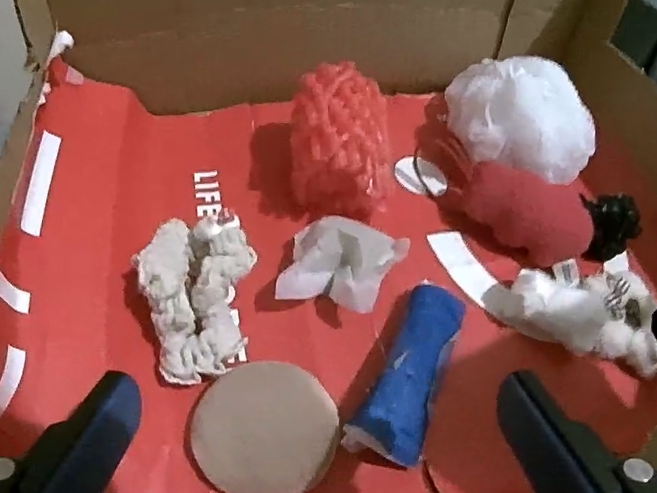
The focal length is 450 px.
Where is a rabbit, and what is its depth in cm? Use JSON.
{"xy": [583, 315], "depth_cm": 17.7}
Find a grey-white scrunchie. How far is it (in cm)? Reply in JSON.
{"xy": [195, 297], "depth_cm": 16.5}
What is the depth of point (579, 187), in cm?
26.3
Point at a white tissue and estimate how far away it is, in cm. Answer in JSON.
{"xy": [343, 260], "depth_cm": 18.6}
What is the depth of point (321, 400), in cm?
16.1
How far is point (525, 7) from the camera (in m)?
0.250
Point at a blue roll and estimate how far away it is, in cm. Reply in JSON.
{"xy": [413, 375], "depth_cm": 15.7}
